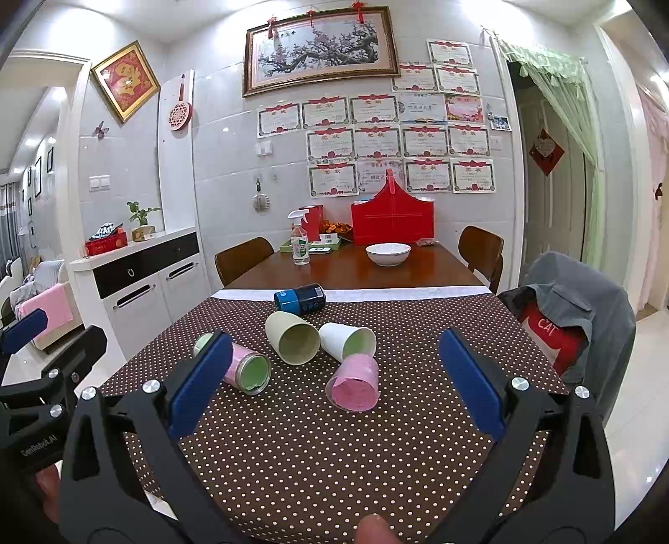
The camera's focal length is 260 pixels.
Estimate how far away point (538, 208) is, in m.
1.834
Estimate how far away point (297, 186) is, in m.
1.490
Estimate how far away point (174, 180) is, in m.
1.570
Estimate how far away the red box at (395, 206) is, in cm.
132.2
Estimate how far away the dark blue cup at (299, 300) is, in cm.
62.4
